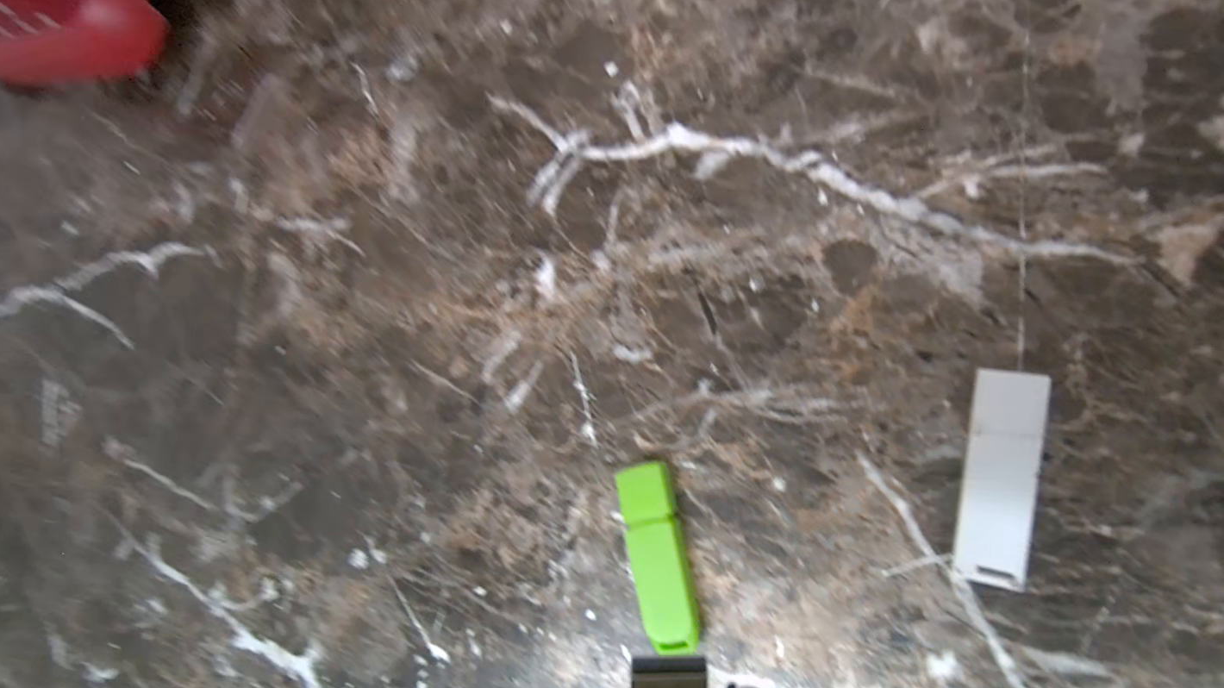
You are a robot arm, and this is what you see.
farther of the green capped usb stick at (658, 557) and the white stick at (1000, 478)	the green capped usb stick
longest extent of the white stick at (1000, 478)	57 mm
